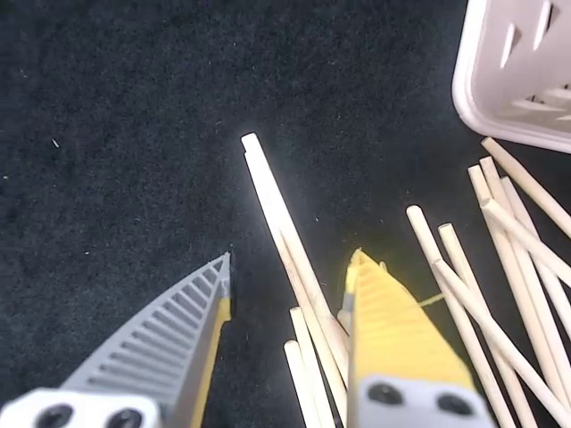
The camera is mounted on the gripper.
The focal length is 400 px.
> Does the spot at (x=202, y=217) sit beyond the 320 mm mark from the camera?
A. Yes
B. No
B.
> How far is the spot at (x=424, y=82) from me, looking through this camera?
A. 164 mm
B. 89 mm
A.
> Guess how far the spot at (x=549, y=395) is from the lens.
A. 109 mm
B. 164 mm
B.
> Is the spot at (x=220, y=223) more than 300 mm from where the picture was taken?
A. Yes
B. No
B.
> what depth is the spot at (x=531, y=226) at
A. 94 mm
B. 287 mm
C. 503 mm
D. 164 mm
D.
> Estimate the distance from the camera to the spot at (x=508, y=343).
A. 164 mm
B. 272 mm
A.
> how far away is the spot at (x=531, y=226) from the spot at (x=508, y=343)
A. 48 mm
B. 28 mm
A.
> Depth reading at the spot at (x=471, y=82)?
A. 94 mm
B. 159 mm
B.
